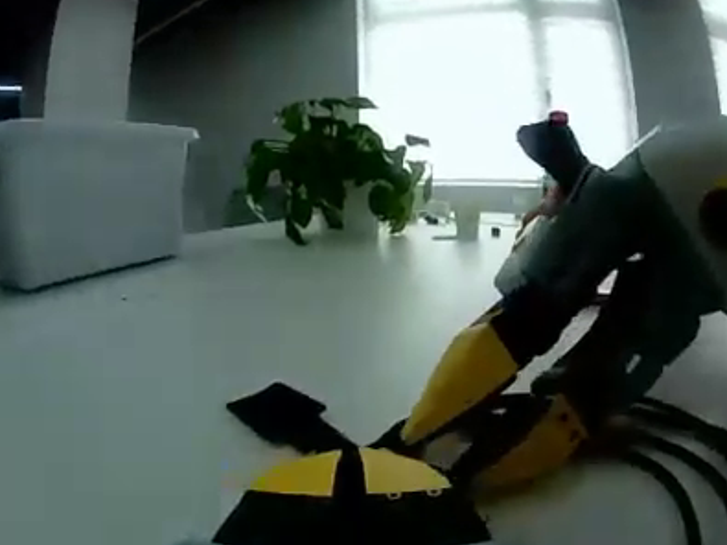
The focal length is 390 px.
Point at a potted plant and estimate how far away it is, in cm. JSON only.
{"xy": [330, 166], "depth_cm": 81.4}
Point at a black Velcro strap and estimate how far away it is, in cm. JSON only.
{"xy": [282, 415], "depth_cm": 17.6}
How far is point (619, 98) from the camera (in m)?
1.766
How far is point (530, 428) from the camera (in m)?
0.113
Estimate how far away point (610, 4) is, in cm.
163.8
